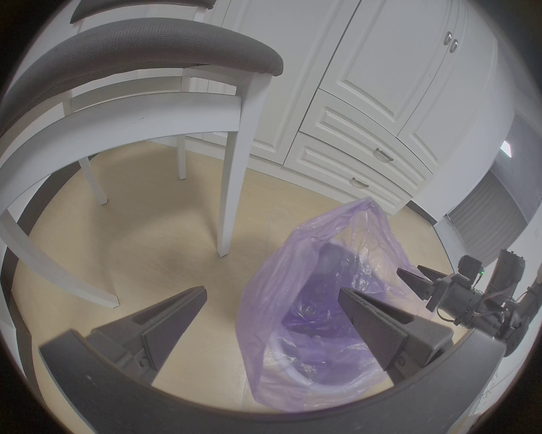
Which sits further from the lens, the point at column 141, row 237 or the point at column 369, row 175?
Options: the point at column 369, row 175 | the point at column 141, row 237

the point at column 369, row 175

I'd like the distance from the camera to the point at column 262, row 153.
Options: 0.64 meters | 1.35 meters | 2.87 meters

0.64 meters

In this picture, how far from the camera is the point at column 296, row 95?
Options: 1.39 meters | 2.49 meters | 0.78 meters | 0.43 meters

0.43 meters

